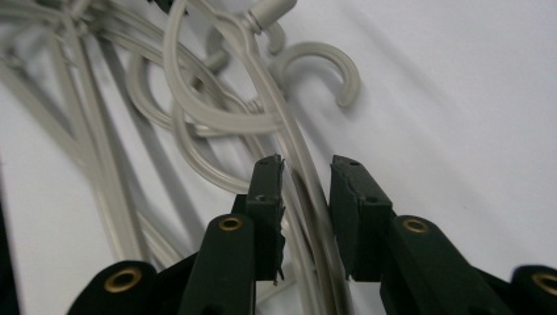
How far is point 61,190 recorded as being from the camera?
0.195m

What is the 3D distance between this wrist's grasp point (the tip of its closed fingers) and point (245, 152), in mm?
96

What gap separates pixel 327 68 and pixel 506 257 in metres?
0.175

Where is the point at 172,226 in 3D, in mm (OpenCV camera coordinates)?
(-67, 44, 183)

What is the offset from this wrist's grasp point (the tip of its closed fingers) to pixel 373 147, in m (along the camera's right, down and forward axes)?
(0.059, -0.013, 0.090)

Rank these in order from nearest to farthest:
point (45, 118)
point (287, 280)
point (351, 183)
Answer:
point (351, 183) < point (287, 280) < point (45, 118)

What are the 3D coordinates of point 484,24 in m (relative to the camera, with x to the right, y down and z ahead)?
(0.181, -0.117, 0.248)

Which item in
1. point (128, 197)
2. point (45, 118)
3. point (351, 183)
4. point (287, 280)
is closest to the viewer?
point (351, 183)

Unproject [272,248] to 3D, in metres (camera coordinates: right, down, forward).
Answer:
(-0.001, 0.025, 0.078)

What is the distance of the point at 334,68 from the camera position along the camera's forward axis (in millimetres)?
232

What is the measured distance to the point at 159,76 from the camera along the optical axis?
23.3cm

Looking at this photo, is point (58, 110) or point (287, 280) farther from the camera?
point (58, 110)

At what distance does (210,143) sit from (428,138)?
0.513ft

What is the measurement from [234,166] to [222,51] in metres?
0.099

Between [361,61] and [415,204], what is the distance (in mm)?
122

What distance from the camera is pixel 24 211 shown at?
0.624 feet

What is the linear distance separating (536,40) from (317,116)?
0.659 feet

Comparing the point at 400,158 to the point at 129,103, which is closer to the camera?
the point at 400,158

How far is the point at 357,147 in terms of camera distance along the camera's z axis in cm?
20.2

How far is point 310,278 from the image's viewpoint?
0.147 m

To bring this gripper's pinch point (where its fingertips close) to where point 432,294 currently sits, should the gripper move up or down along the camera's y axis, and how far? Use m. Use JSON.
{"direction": "down", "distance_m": 0.019}

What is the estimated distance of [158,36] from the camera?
243 mm

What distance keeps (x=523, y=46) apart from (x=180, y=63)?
0.281m

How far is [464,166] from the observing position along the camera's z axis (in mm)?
194

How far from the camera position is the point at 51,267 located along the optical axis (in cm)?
17.5

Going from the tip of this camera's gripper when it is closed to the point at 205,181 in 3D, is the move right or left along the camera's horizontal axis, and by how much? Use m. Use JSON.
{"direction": "left", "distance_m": 0.058}
